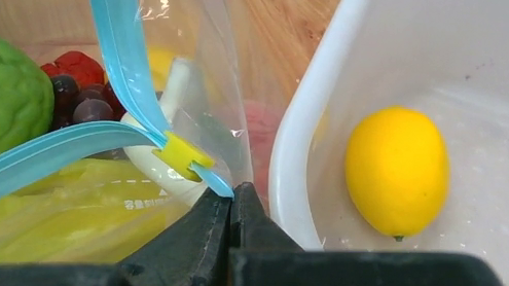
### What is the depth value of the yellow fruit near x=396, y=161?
About 10.4 inches

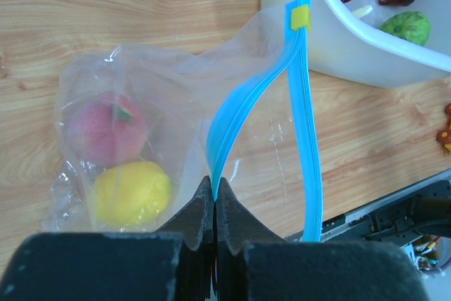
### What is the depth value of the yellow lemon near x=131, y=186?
About 12.0 inches

